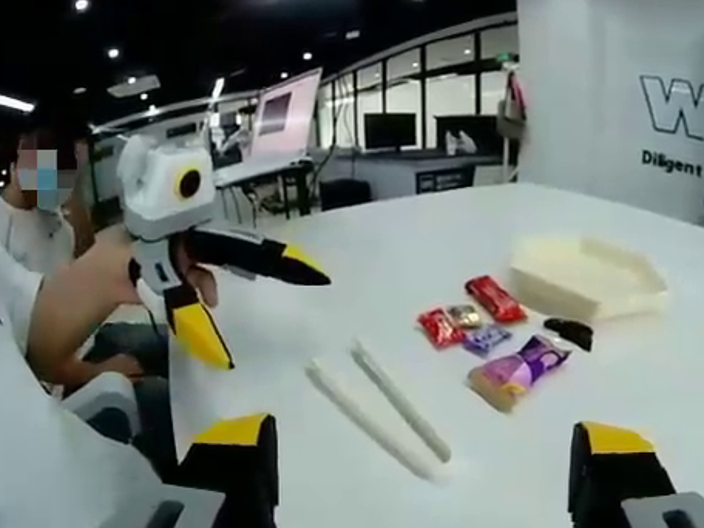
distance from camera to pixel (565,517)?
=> I'd say 0.103 metres.
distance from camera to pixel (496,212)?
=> I'd say 0.698 metres.
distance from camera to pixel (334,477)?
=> I'd say 0.162 metres.
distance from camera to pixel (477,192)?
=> I'd say 0.944 metres.
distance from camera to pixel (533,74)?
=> I'd say 2.247 metres.
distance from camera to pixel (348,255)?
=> I'd say 0.506 metres.
